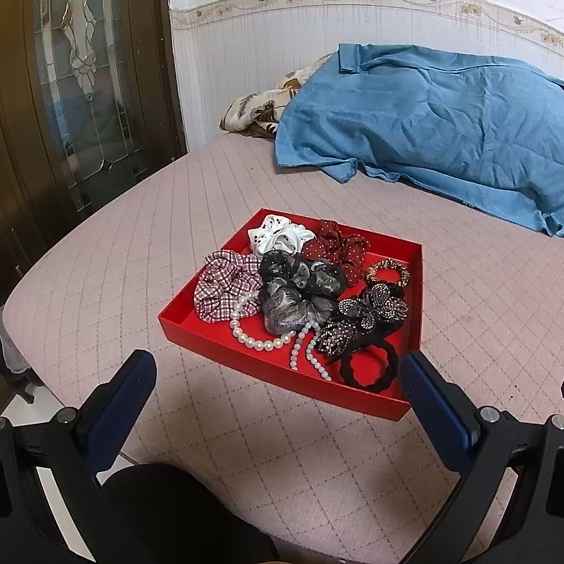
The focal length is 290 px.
> Suppose the photo fades out column by column, beginning on the left. Is the blue cloth at (445, 127) gone before the middle of the picture?
no
> Tapping the white scrunchie at (276, 235) on its right side as the camera sees it: will that move the white scrunchie at (276, 235) away from the rhinestone clip?
yes
> One statement says the blue cloth at (445, 127) is right of the image centre; another says it is left. Which should be accepted, the first or the second?
the first
